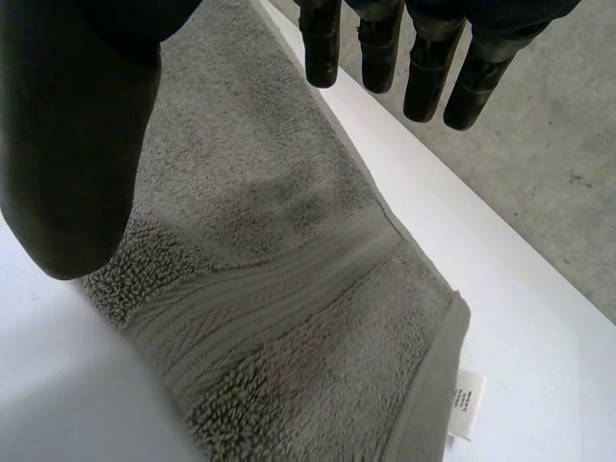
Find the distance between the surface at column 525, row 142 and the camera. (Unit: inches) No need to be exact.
Around 21 in
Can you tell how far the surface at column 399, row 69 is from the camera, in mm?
Around 618 mm
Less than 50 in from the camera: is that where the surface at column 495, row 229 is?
Yep
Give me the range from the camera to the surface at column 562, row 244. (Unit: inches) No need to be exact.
Around 21 in
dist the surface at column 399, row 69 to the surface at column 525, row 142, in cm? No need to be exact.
Around 22 cm
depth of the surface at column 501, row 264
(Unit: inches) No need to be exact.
Around 18 in
